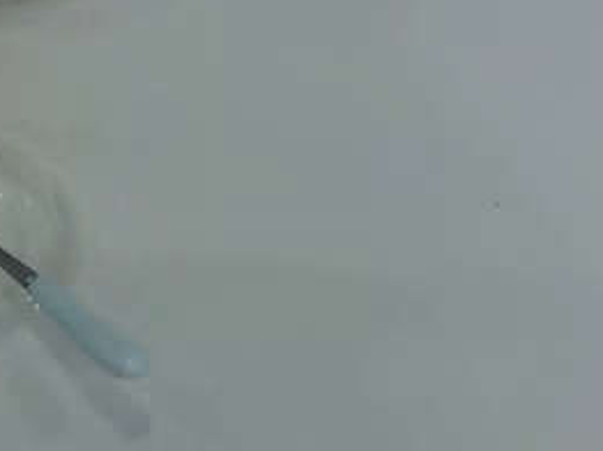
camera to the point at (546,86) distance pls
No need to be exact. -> roughly 0.62 metres
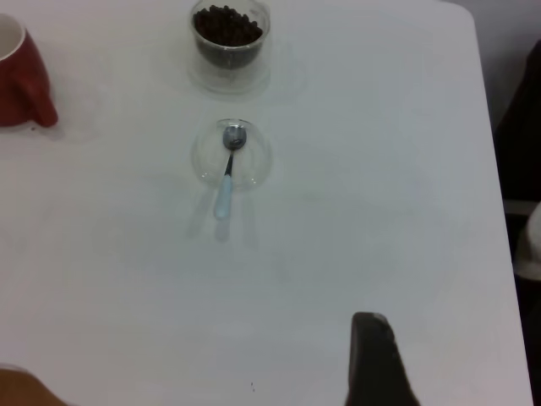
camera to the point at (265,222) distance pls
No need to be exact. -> roughly 0.52 metres
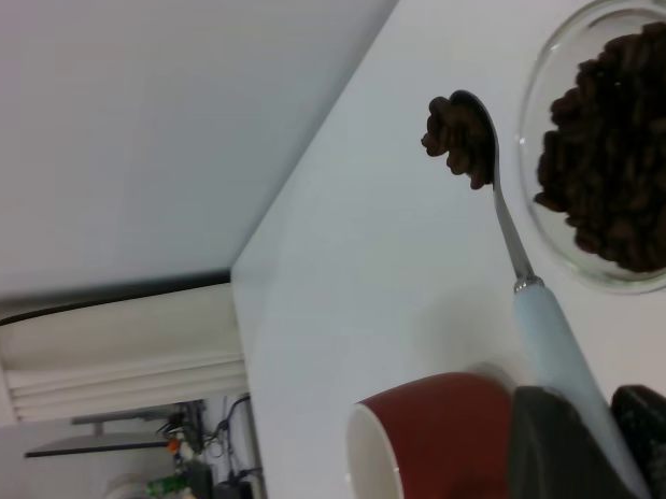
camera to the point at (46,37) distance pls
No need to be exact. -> roughly 0.44 metres
